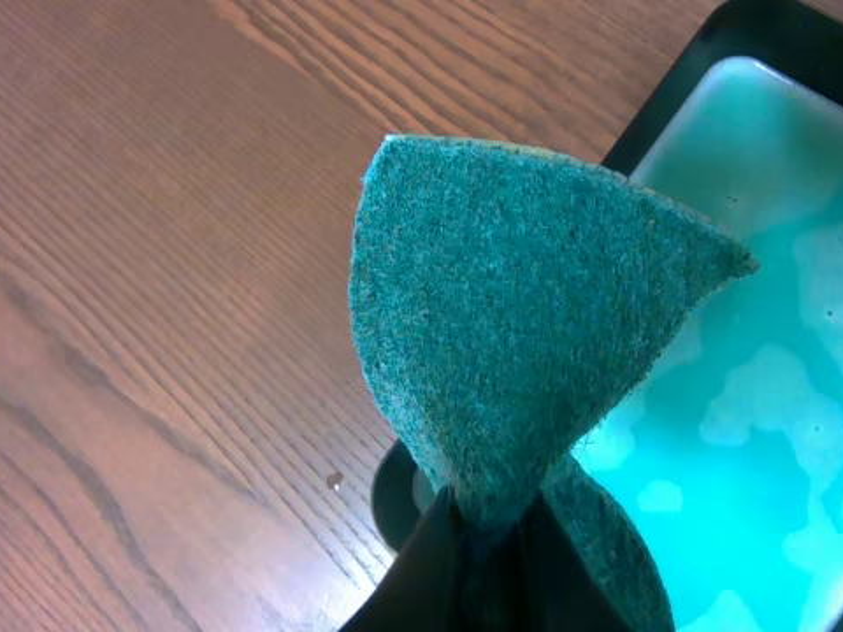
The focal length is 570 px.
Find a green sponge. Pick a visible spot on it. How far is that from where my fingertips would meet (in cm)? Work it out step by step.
Where the fingertips would meet: at (485, 519), depth ≈ 9.5 cm
Green sponge: at (522, 316), depth ≈ 8.5 cm
Ahead = object depth - fingertip depth = 8.5 - 9.5 = -1.0 cm
Right of the fingertips ≈ 0.6 cm
Down from the fingertips ≈ -3.4 cm
Distance = √(ahead² + right² + down²) = √((-1.0)² + 0.6² + (-3.4)²) = 3.6 cm
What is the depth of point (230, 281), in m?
0.291
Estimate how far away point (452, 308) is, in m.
0.086
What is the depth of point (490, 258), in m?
0.086
